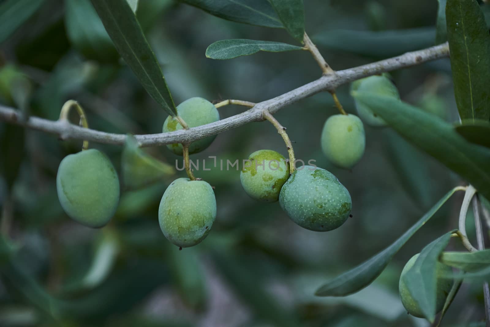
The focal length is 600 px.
Determine the length of the narrow green leaf at column 375, row 262.
=> 0.052m.
what depth is the narrow green leaf at column 375, row 262 at
=> 0.179m.
Grasp planning: width of the olive with white speckle at column 315, row 199?
=> 0.017m.
Is the breadth of the ripening olive at column 88, row 187 smaller than 0.03m? Write 1 for yes and 0 for no.
=> 1
